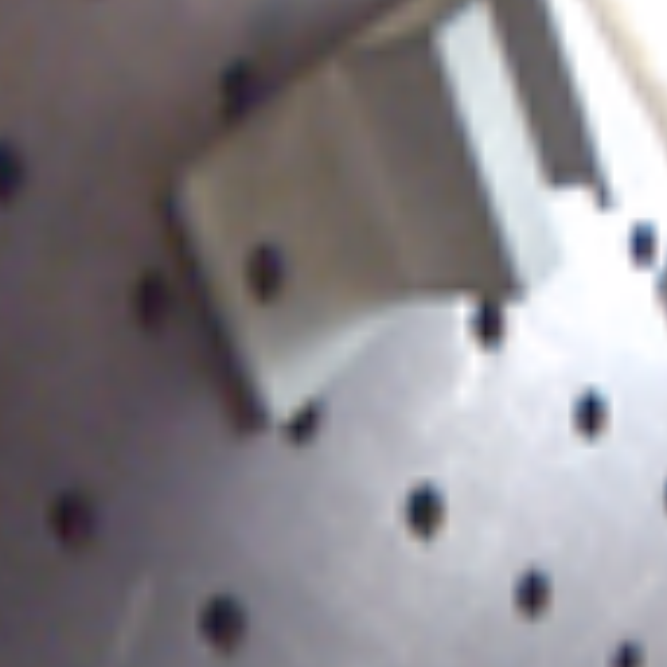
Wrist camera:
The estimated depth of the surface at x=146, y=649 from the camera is 6 inches.
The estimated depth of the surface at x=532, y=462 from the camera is 8 inches.
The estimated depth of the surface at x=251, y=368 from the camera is 6 inches.
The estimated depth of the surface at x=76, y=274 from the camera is 6 inches.
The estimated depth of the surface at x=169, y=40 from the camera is 6 inches.
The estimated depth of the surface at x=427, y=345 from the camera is 7 inches.
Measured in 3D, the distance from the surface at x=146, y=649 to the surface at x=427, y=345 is 2 inches.
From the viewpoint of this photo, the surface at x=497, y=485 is 7 inches away.
